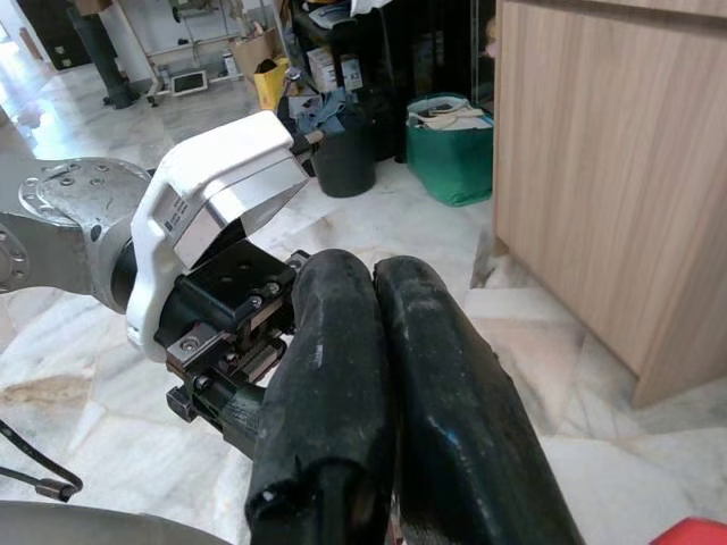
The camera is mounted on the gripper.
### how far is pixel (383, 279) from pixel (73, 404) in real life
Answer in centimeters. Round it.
137

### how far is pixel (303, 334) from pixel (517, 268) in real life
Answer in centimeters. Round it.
131

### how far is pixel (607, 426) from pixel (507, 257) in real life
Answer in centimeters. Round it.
56

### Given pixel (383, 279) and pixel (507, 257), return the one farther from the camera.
pixel (507, 257)

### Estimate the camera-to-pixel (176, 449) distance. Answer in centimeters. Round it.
103

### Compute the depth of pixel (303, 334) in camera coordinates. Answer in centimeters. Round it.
7

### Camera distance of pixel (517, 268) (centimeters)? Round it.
130

